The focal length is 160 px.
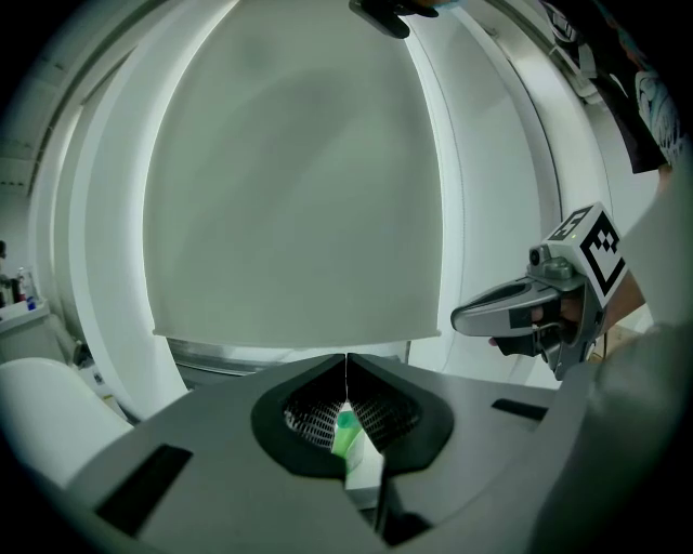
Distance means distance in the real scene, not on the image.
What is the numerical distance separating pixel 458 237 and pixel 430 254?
8.4cm

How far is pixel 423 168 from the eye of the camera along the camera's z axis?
1.029ft

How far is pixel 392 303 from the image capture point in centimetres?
35.9

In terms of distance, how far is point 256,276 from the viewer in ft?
1.043

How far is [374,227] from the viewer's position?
0.326 m

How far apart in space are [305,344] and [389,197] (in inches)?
14.64

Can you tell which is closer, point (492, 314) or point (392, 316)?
point (492, 314)

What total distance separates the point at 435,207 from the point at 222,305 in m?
0.539

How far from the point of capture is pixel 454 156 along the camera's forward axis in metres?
0.295

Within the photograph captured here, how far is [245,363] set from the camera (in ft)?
2.083

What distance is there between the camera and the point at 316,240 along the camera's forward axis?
0.319 m

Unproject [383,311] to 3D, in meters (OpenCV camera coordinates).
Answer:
(0.085, 0.077, 0.360)

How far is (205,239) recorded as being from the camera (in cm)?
29.2

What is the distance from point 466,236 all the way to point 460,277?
3.83 inches

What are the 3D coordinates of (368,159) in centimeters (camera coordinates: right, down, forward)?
(4.8, -24.8, 29.9)

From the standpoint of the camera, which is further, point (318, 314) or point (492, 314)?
point (318, 314)

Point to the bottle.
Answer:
(348, 435)
